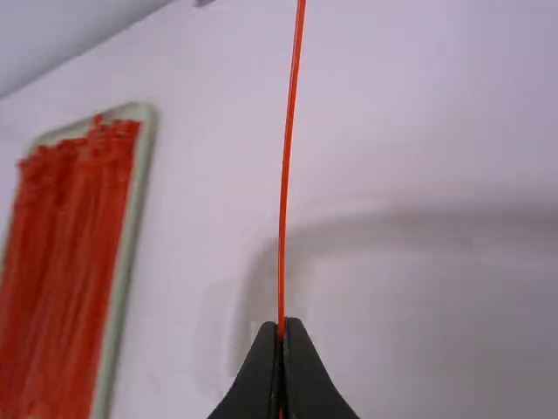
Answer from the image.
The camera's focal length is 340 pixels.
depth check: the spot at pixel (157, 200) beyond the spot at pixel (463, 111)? yes
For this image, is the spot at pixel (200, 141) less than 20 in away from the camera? yes
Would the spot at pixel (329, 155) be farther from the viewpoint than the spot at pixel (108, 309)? no
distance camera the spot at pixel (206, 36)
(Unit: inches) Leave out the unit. 12.9
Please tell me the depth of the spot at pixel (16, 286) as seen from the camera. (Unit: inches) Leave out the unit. 15.6
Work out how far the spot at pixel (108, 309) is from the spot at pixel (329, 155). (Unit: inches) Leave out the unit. 9.2
